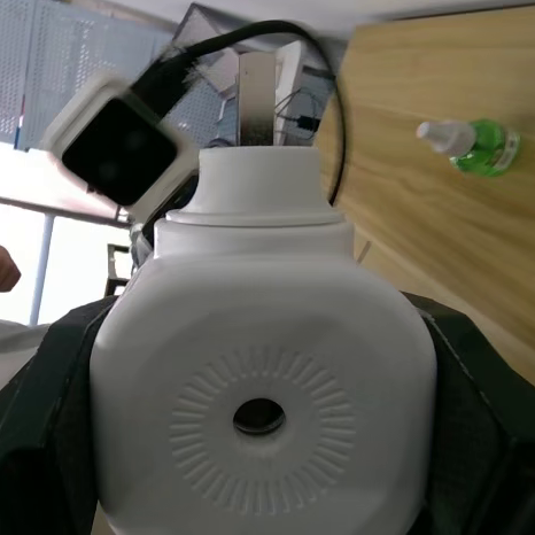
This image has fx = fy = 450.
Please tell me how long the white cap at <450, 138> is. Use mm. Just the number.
41

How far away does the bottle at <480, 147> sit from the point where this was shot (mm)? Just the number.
358

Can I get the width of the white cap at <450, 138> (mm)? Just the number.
26

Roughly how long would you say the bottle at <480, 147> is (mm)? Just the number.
65

